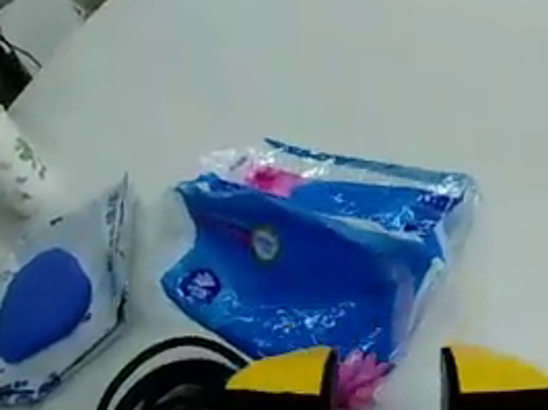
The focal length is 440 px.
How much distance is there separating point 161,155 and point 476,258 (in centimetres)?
24.4

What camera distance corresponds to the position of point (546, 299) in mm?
153

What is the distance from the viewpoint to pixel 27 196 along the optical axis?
36.3 centimetres

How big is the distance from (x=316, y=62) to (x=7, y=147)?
285 mm

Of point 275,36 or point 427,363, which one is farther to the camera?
point 275,36

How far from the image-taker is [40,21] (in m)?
1.764

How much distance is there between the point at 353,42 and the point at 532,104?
14.9 cm

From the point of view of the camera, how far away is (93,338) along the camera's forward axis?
0.252 m

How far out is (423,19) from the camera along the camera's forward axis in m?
0.291

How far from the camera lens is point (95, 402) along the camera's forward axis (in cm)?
23.1

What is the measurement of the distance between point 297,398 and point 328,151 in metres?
0.188

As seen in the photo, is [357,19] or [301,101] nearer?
[301,101]

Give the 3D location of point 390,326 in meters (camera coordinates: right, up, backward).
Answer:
(0.043, -0.048, -0.160)

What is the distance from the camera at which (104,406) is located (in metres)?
0.220

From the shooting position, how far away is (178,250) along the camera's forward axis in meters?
0.264

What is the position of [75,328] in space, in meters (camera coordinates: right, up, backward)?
(-0.136, -0.083, -0.262)

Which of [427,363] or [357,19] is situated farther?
[357,19]
